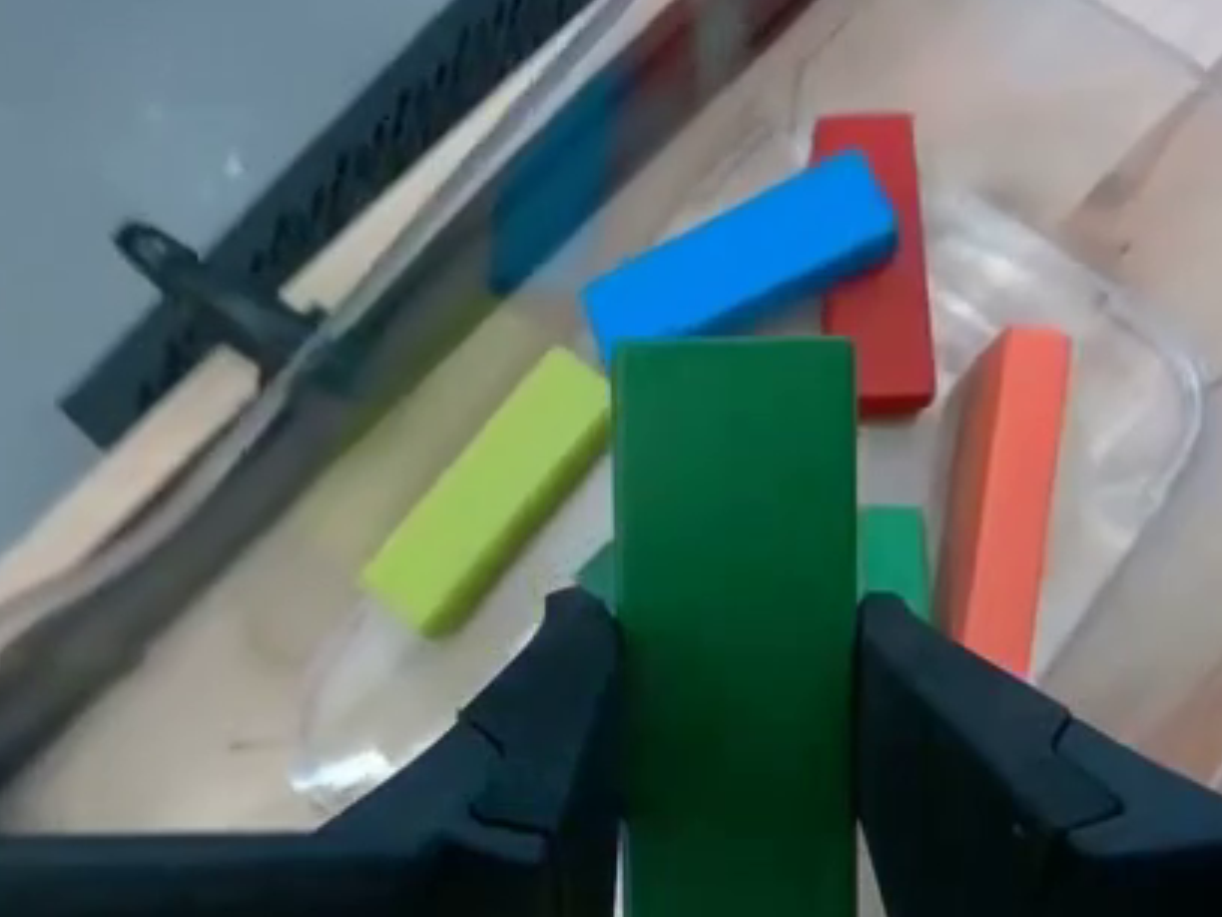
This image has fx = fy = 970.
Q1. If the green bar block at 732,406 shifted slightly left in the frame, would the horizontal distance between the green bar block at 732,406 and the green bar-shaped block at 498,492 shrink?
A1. Yes.

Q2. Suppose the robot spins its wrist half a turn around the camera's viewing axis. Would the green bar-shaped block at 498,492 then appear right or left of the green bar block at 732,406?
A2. Right.

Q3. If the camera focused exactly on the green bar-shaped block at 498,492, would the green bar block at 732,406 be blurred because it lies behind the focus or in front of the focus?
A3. In front of the focus.

